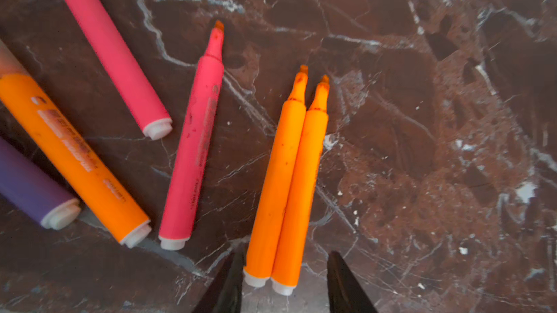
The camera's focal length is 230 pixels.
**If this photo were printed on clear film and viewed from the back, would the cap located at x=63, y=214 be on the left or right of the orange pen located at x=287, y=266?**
Right

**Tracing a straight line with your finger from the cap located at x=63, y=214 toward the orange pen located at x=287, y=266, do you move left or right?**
Right

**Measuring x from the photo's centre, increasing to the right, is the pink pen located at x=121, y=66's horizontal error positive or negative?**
Negative

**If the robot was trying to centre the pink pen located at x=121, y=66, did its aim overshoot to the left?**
No

